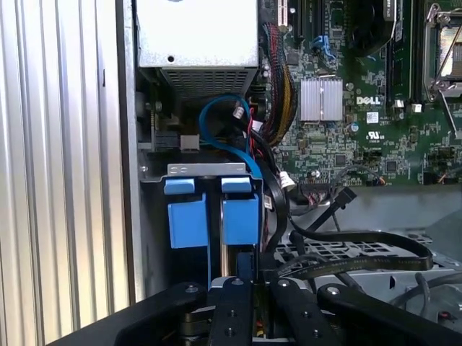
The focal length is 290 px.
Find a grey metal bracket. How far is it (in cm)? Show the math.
Location: (205, 169)
Endpoints: (167, 170), (244, 168)
Size in the image = √((244 - 167)² + (170 - 168)²) = 77 px
True size ≈ 4.3 cm
Depth = focal length × true size / size in the image = 290 × 4.3 / 77 = 16.2 cm
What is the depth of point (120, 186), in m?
0.310
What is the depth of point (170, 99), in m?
0.188
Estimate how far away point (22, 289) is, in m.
0.307
